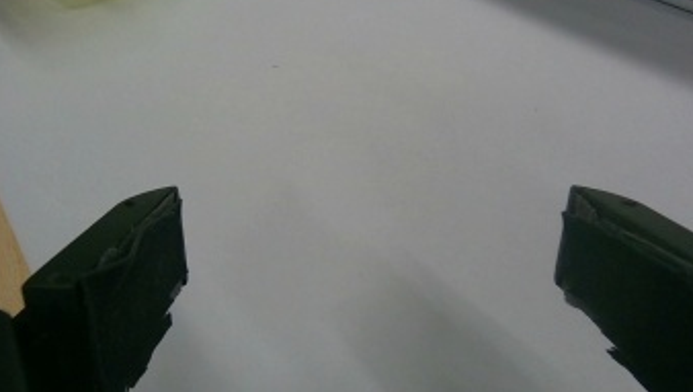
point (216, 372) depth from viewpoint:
14.0 cm
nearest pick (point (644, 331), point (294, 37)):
Point (644, 331)
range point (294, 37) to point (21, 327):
18.4 cm
